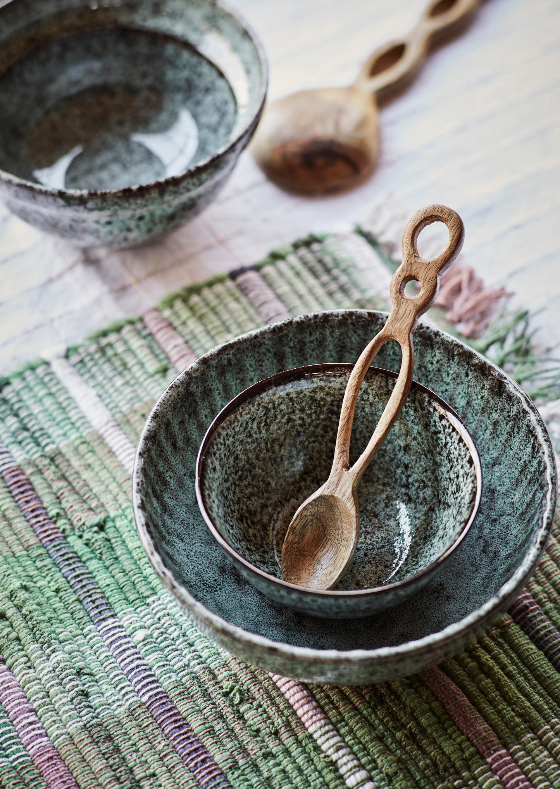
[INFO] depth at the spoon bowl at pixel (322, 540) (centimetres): 56.5
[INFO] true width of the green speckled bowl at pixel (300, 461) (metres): 0.139
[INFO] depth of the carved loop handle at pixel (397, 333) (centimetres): 55.5
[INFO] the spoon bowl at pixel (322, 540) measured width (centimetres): 3.2
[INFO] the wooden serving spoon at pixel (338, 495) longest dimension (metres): 0.190
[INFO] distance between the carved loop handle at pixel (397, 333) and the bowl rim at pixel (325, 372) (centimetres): 5.1
